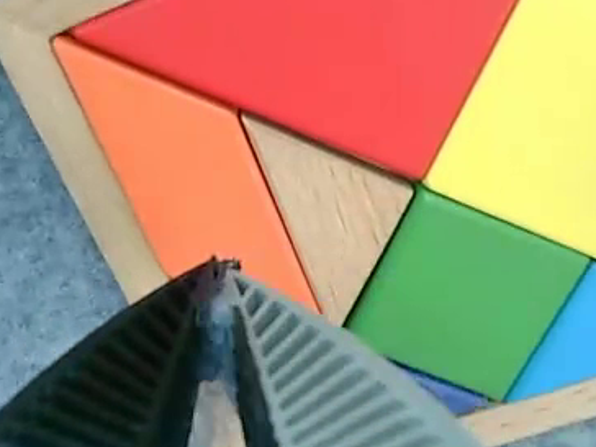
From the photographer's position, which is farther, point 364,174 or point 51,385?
point 364,174

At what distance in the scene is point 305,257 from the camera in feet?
0.471

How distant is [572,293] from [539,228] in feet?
0.053

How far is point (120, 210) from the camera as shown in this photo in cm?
14.0

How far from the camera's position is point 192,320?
4.53 inches

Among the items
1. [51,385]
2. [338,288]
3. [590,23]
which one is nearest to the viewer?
[51,385]

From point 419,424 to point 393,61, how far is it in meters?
0.065

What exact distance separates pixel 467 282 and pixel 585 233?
0.023 m

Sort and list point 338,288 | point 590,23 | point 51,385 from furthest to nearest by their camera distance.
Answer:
point 338,288 → point 590,23 → point 51,385

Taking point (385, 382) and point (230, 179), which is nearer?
point (385, 382)

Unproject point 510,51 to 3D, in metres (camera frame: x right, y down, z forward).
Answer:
(0.037, -0.030, 0.128)

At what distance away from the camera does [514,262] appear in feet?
0.465

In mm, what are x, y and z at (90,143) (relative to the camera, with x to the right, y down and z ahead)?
(-38, -15, 135)

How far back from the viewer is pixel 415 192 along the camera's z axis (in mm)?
140

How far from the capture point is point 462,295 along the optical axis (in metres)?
0.145

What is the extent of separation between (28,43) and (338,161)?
6.0cm

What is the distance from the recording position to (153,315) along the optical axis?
11.2 cm

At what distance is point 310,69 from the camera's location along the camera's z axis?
13.0 cm

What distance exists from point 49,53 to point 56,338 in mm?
64

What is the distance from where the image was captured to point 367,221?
0.463 ft

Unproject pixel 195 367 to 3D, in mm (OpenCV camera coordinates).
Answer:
(-16, 22, 114)

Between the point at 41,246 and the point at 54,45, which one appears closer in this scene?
the point at 54,45

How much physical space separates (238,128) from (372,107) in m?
0.025
